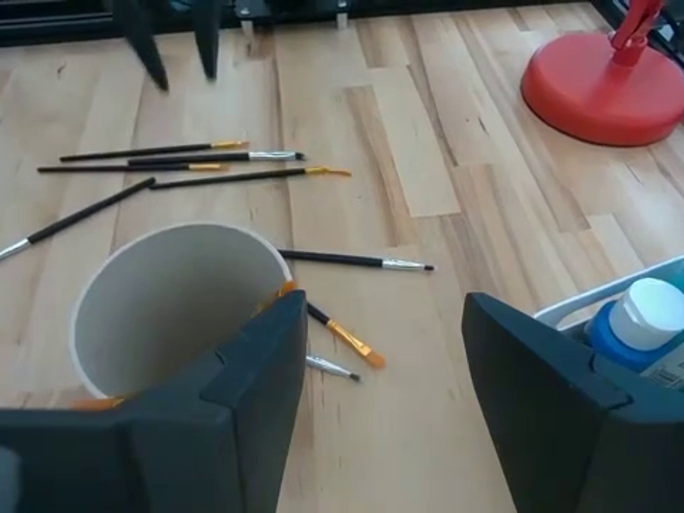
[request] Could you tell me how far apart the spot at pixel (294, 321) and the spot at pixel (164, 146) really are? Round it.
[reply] 38 cm
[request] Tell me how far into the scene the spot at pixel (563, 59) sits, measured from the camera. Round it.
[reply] 44 cm
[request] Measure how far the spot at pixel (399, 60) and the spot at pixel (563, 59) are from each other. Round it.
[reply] 16 cm
